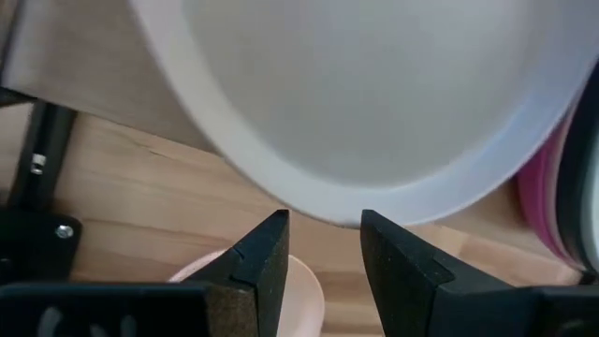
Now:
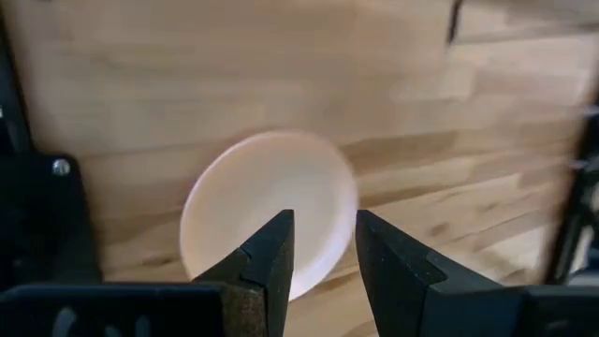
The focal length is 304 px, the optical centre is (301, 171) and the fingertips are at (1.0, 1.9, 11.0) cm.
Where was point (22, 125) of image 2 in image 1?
[50, 185]
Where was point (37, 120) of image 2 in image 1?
[64, 185]
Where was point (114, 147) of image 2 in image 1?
[120, 220]
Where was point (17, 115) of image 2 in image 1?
[50, 176]
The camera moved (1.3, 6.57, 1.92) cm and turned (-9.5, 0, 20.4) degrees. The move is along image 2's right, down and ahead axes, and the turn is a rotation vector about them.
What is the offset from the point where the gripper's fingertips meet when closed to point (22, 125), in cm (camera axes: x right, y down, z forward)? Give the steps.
Match in image 1: (50, 185)
Lens distortion: small
Without the rotation = (50, 185) rotated by (9.5, 0, -20.4) degrees = (66, 221)
Shift in y = 221 - 125 = 96 px
Pixels from centre = 221 - 171 = 50 px
Depth = (focal length × move down - pixels from centre × move ahead) / shift = (304 × 6.57 - 50 × 1.92) / 96 = (1997.28 - 96) / 96 = 1901.28 / 96 = 19.8 cm
Right of the camera ≈ -18.4 cm
Down from the camera ≈ -3.0 cm
Offset = (right, down, depth) - fingertips = (-18.4, -3.0, 19.8) - (1.0, 1.9, 11.0) = (-19.4, -4.9, 8.8) cm
Between the fingers? no
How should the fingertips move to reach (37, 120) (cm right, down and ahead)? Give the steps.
Match in image 1: (64, 185)
Lens distortion: small
Without the rotation = (64, 185) rotated by (9.5, 0, -20.4) degrees = (79, 216)
Shift in y = 216 - 120 = 96 px
Pixels from centre = 216 - 171 = 45 px
Depth = (focal length × move down - pixels from centre × move ahead) / shift = (304 × 6.57 - 45 × 1.92) / 96 = (1997.28 - 86.4) / 96 = 1910.88 / 96 = 19.9 cm
Right of the camera ≈ -17.5 cm
Down from the camera ≈ -3.4 cm
Offset = (right, down, depth) - fingertips = (-17.5, -3.4, 19.9) - (1.0, 1.9, 11.0) = (-18.5, -5.3, 8.9) cm
Between the fingers? no
